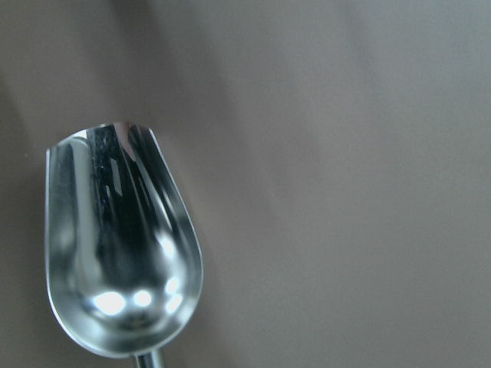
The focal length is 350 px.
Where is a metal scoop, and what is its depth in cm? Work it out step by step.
Position in the image: (125, 264)
Edges: (45, 245), (198, 245)
Size in pixels = 198 - 45 = 153 px
Actual size ≈ 9.4 cm
Distance = focal length · actual size / size in pixels = 350 · 9.4 / 153 = 21.5 cm
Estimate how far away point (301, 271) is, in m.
0.263
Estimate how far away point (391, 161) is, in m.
0.258
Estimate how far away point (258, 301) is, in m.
0.263
